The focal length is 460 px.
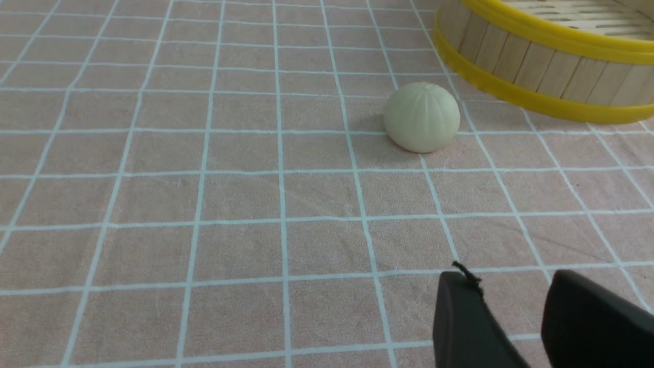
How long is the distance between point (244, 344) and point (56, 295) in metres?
0.093

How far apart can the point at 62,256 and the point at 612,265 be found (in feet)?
0.977

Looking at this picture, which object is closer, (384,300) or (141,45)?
(384,300)

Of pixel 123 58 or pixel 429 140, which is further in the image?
pixel 123 58

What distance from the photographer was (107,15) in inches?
16.01

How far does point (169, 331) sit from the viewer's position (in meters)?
0.213

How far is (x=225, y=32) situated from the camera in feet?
1.333

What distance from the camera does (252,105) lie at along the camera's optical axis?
13.31 inches

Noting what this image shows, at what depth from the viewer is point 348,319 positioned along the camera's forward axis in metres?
0.225

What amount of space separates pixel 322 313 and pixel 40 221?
159 mm

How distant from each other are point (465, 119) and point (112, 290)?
26.2 cm

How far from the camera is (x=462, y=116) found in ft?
1.153

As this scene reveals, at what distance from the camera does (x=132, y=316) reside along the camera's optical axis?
21.6 centimetres

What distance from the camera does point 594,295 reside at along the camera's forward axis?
10.2 cm

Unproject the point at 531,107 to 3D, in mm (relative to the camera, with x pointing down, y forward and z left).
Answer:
(-64, 362, -157)

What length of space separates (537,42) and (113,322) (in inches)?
12.67

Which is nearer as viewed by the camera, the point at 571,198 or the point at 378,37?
the point at 571,198

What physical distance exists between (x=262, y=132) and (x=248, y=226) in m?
0.084

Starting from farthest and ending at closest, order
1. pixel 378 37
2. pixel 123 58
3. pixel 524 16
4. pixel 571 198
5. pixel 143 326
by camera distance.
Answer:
pixel 378 37, pixel 123 58, pixel 524 16, pixel 571 198, pixel 143 326

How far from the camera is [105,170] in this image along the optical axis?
0.279m

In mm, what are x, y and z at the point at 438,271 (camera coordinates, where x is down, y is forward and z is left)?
(44, 250, -58)

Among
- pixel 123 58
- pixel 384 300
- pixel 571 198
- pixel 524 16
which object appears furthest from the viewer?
pixel 123 58

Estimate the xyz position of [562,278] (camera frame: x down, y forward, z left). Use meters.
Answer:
(0.021, 0.110, -0.055)
